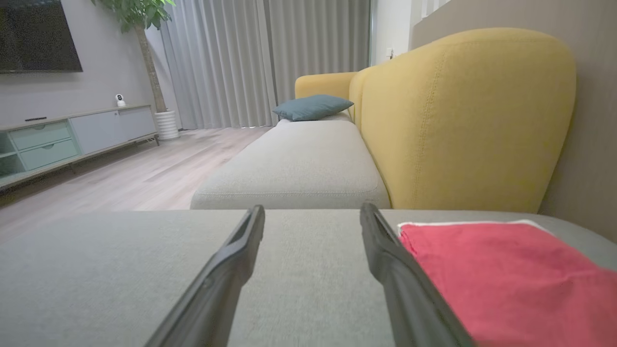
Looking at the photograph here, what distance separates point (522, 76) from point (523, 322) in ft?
1.487

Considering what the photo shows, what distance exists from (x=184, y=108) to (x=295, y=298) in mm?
4354

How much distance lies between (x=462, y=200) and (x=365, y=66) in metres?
3.368

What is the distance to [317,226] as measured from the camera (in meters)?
0.381

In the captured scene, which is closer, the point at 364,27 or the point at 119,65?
the point at 119,65

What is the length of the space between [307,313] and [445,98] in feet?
1.466

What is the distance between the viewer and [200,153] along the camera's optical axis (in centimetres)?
241.0

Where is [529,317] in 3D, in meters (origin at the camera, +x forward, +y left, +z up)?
(0.156, -0.152, -0.086)

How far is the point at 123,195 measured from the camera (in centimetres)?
154.2

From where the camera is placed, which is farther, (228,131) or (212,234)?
(228,131)

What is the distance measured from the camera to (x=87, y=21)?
7.552ft

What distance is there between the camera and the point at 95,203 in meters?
1.454

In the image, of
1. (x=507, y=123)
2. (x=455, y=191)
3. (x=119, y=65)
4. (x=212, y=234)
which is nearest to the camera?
(x=212, y=234)

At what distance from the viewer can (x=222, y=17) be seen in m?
3.250

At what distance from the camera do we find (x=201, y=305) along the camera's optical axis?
0.206 ft

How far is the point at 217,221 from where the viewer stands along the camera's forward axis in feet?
1.381

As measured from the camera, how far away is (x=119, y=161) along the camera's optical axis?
234.1 cm

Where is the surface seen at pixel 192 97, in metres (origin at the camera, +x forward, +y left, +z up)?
(3.743, 1.852, 1.523)

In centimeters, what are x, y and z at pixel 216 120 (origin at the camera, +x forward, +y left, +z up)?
(384.8, 151.0, 118.1)

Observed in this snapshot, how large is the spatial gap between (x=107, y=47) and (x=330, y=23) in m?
2.713

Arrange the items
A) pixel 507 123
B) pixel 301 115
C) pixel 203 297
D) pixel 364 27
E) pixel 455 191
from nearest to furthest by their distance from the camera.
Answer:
pixel 203 297, pixel 507 123, pixel 455 191, pixel 301 115, pixel 364 27

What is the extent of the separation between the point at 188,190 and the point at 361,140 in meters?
1.153

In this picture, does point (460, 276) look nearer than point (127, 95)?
Yes
